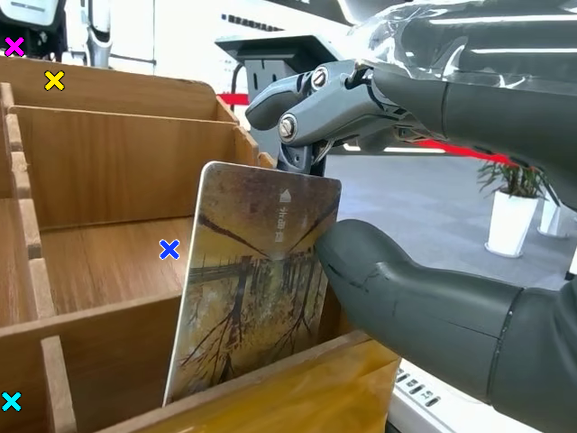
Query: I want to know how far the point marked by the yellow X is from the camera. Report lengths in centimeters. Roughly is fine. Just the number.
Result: 17
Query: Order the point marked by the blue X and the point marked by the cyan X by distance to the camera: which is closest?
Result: point marked by the cyan X
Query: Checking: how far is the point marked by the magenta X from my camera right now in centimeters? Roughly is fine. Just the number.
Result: 159
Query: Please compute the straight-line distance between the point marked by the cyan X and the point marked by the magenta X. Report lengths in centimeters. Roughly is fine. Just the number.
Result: 193
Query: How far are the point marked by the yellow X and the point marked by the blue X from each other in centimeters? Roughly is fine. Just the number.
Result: 8
